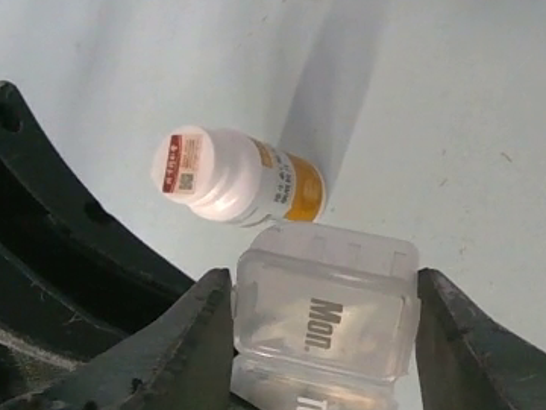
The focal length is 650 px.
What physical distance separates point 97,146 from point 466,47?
301mm

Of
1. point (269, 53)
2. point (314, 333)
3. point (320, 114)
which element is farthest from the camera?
point (269, 53)

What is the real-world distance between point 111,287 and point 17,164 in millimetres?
37

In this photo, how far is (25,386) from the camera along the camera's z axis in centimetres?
16.1

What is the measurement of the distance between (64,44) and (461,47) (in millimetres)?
357

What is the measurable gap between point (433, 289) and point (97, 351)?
0.07 m

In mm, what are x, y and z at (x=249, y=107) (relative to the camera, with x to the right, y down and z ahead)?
(-15, -67, 451)

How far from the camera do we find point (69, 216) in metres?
0.17

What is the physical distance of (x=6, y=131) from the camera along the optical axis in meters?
0.17

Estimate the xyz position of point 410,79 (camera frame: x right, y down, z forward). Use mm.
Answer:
(83, -75, 385)

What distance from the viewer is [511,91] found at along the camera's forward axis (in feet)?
1.14

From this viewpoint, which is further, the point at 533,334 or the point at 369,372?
the point at 533,334

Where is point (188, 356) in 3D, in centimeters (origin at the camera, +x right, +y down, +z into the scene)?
(-1.2, 2.2, 9.7)

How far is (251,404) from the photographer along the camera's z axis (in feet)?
0.51

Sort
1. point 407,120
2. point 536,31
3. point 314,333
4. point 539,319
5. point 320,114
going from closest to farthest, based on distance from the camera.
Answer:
point 314,333
point 539,319
point 536,31
point 407,120
point 320,114

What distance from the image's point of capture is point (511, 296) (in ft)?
1.09

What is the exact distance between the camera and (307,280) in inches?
5.45

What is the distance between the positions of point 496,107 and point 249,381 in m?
0.26

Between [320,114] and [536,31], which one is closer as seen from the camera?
[536,31]

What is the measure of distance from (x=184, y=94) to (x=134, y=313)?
1.112ft

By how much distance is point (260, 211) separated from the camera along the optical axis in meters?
0.36

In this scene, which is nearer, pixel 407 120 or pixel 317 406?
pixel 317 406

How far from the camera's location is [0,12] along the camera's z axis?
639mm
